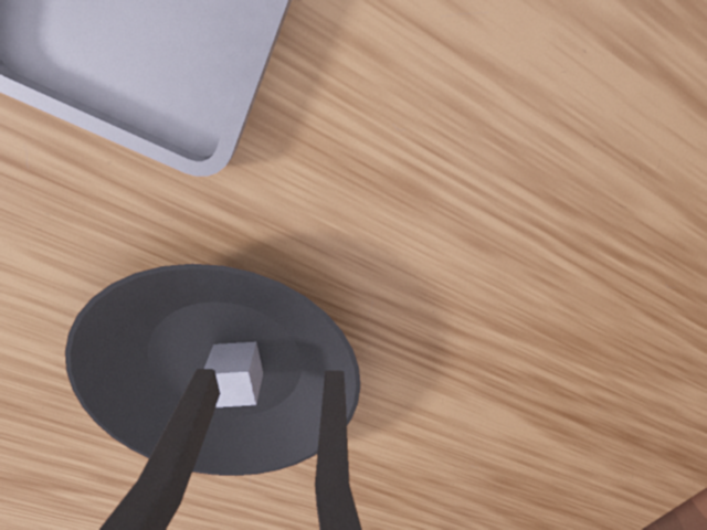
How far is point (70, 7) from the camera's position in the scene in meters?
0.17

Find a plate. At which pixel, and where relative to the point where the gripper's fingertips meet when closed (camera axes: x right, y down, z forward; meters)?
[176,336], offset (-0.088, 0.013, 0.148)

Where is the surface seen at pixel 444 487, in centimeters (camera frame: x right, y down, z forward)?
(7.7, 18.8, 35.1)

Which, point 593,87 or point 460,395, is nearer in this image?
point 593,87

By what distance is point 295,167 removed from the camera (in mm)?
212

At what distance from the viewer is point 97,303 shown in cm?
22.0

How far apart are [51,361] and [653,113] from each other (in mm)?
376

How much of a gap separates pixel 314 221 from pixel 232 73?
8.1 cm

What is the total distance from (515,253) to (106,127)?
8.62 inches

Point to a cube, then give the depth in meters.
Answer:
(236,372), 0.239 meters

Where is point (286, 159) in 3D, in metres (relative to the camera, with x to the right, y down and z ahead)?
(-0.034, -0.053, 0.209)

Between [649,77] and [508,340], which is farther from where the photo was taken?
[508,340]

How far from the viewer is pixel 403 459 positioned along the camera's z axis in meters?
0.33

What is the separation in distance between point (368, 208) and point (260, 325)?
99 millimetres

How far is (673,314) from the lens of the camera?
266mm

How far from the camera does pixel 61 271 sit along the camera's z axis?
0.24 metres

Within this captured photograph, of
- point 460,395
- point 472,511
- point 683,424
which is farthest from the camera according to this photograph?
point 472,511

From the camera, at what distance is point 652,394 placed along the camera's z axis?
30.2 cm

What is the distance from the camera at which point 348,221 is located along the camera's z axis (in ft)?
0.75
